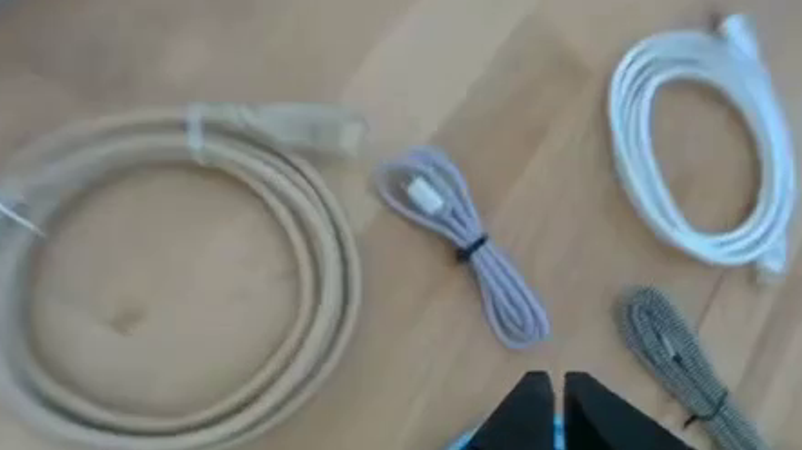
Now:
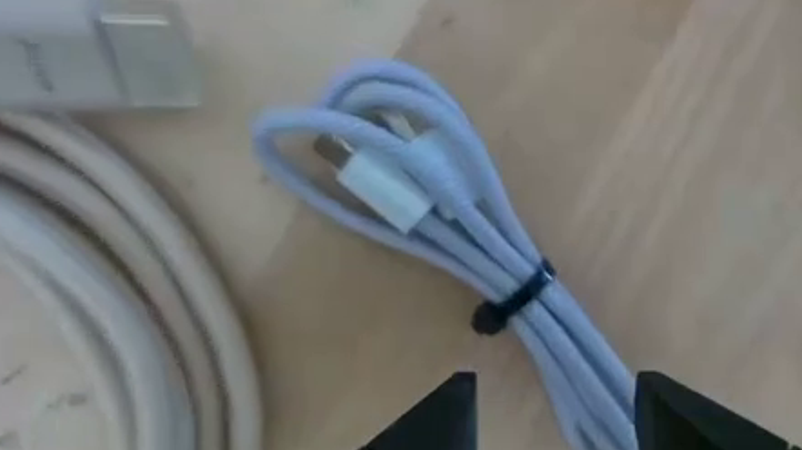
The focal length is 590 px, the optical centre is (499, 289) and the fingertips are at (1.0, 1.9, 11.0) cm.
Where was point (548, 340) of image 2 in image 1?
[488, 264]
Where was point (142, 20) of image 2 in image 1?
[355, 124]
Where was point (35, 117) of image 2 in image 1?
[294, 153]
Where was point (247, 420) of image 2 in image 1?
[360, 285]
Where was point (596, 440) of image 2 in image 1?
[506, 317]
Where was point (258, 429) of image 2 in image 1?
[360, 291]
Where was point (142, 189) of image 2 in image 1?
[327, 187]
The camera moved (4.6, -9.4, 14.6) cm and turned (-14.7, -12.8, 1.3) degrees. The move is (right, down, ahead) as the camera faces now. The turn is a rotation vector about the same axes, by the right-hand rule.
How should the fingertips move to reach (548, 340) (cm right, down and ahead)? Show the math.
In image 1: (488, 264)
Lens distortion: small
Without the rotation = (488, 264) rotated by (14.7, 12.8, -1.3) degrees = (622, 103)
Parallax in y = 103 - 340 = -237 px
Pixels from centre = 103 - 289 = -186 px
Depth = (focal length * move down - pixels from centre * move ahead) / parallax = (590 * (-9.4) - (-186) * 14.6) / (-237) = (-5546 - (-2715.6)) / (-237) = -2830.4 / (-237) = 11.9 cm
Right of the camera = (x - centre x) * depth / focal length = (548 - 499) * 11.9 / 590 = 1.0 cm
Down from the camera = (y - centre y) * depth / focal length = (340 - 289) * 11.9 / 590 = 1.0 cm
From the fingertips = (right, down, depth) - fingertips = (1.0, 1.0, 11.9) - (1.0, 1.9, 11.0) = (0.0, -0.9, 0.9) cm
Is that point where the fingertips would close? maybe
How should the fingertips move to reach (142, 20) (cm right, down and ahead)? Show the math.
In image 1: (355, 124)
Lens distortion: small
Without the rotation = (355, 124) rotated by (14.7, 12.8, -1.3) degrees = (476, -46)
Parallax in x = 476 - 142 = 334 px
Pixels from centre = 476 - 499 = -23 px
Depth = (focal length * move right - pixels from centre * move ahead) / parallax = (590 * 4.6 - (-23) * 14.6) / 334 = (2714 - (-335.8)) / 334 = 3049.8 / 334 = 9.1 cm
Right of the camera = (x - centre x) * depth / focal length = (142 - 499) * 9.1 / 590 = -5.5 cm
Down from the camera = (y - centre y) * depth / focal length = (20 - 289) * 9.1 / 590 = -4.1 cm
From the fingertips = (right, down, depth) - fingertips = (-5.5, -4.1, 9.1) - (1.0, 1.9, 11.0) = (-6.5, -6.0, -1.9) cm
Is that point where the fingertips would close? no
